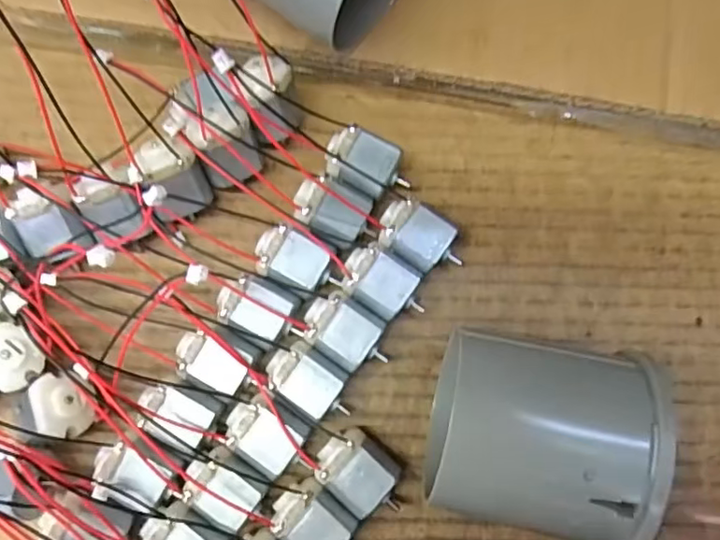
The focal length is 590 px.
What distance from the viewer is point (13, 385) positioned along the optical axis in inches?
6.49

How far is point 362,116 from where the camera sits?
0.681 feet

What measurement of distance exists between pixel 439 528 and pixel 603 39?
16.6cm

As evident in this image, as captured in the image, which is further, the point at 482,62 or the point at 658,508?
the point at 482,62

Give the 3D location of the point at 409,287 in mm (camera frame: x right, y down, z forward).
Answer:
(15, 5, 184)

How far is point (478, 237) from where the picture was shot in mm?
202

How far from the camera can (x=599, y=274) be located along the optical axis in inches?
7.95

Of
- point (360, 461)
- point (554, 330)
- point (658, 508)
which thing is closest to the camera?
point (658, 508)

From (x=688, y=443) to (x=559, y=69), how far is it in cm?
13.0

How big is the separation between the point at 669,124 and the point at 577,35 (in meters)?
0.043

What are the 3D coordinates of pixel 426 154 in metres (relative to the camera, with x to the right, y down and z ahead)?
(0.023, -0.040, 0.206)

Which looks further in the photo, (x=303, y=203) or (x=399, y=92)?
(x=399, y=92)

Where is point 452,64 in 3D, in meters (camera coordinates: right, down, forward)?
(0.030, -0.066, 0.190)

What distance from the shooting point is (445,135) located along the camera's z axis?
0.207 metres

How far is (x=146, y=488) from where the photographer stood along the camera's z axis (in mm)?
171

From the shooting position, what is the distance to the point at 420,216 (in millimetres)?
187

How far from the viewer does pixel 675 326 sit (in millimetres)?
200

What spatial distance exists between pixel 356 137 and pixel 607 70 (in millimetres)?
84

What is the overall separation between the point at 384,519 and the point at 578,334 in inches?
3.47

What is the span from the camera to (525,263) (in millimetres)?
201

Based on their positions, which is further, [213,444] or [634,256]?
[634,256]

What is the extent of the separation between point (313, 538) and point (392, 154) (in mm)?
119

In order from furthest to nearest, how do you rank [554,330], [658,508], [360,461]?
1. [554,330]
2. [360,461]
3. [658,508]
